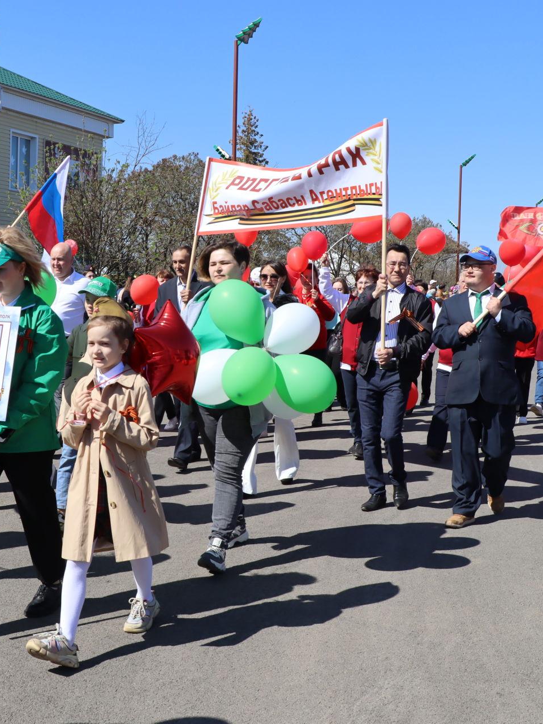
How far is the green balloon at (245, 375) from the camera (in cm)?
484.0
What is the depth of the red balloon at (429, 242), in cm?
882.0
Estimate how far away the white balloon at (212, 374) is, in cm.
505.1
